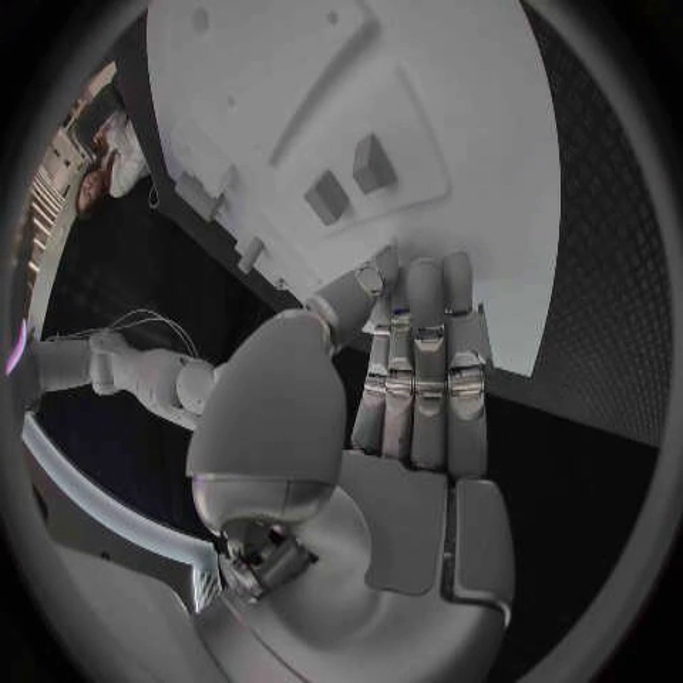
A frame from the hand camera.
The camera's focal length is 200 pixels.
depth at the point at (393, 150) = 6.8 cm
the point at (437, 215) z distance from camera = 9.0 cm
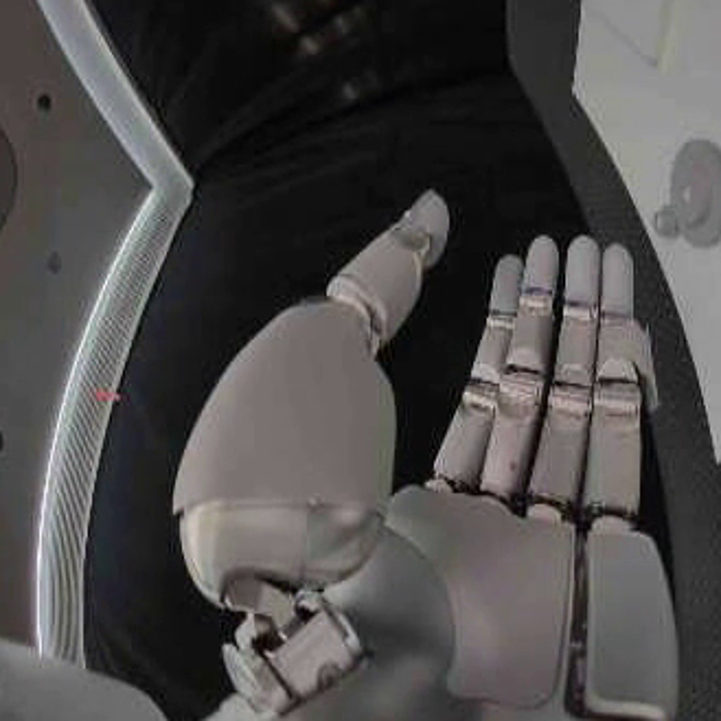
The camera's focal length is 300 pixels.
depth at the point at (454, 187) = 86.7 cm
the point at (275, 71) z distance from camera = 110.9 cm
